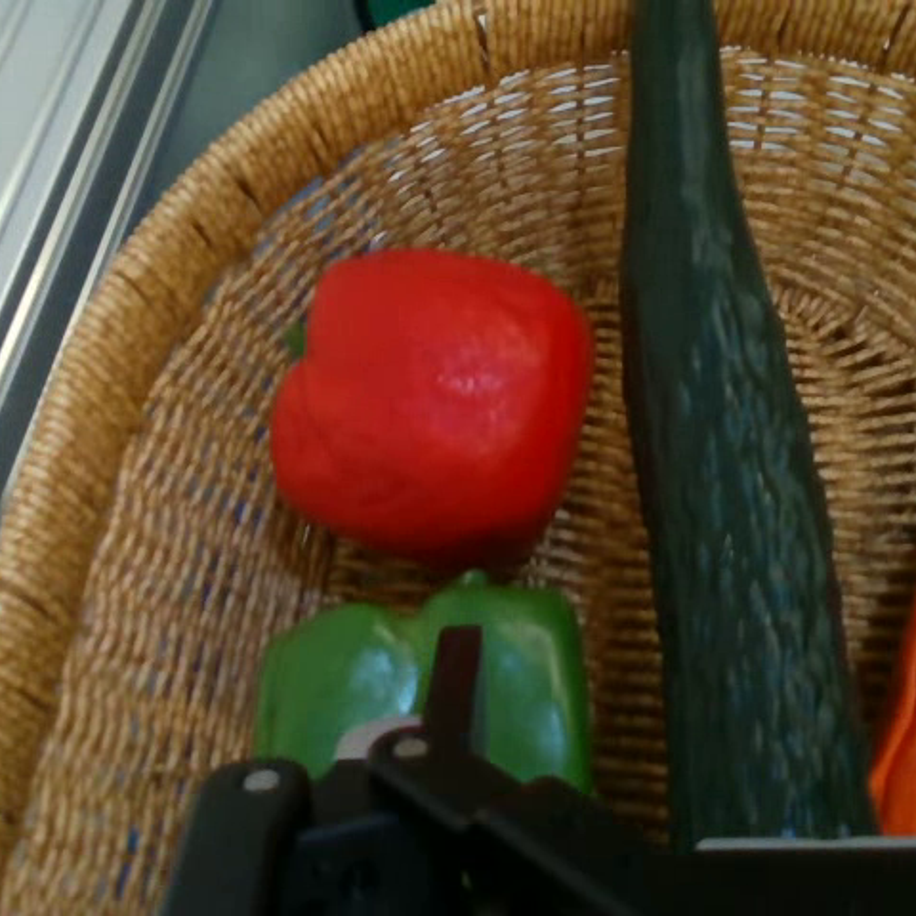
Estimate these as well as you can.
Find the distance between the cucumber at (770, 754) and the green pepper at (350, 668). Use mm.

approx. 76mm

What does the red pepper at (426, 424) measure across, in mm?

approx. 62mm

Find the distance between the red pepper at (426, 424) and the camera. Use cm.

approx. 23.1cm

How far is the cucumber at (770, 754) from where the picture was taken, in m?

approx. 0.192m

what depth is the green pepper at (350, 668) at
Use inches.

approx. 8.3in

